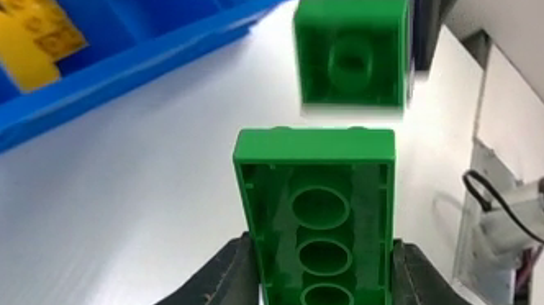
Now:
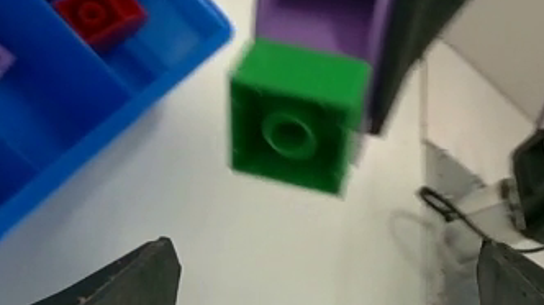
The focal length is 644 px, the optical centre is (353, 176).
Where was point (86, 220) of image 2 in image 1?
[166, 117]
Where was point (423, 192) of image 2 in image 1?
[468, 175]
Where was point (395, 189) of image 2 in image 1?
[442, 174]
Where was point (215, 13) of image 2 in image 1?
out of view
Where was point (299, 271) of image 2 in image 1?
hidden
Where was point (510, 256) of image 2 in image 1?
on the gripper
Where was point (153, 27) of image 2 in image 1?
out of view
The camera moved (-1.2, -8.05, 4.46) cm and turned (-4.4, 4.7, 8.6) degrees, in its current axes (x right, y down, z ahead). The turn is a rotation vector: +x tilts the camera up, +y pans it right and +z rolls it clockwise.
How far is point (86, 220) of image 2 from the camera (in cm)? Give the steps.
In image 1: (166, 117)
Lens distortion: small
With the camera's turn undone = (166, 117) rotated by (4.4, -4.7, -8.6) degrees = (95, 98)
Disparity in y = 98 - 220 = -122 px
Pixels from centre = 98 - 176 = -78 px
Depth = (focal length · move down - pixels from centre · move ahead) / disparity = (644 · (-8.05) - (-78) · 4.46) / (-122) = (-5184.2 - (-347.88)) / (-122) = -4836.32 / (-122) = 39.6 cm
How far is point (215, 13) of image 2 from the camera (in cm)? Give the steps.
In image 1: out of view, so can't triangulate
Depth ≈ 43.0 cm
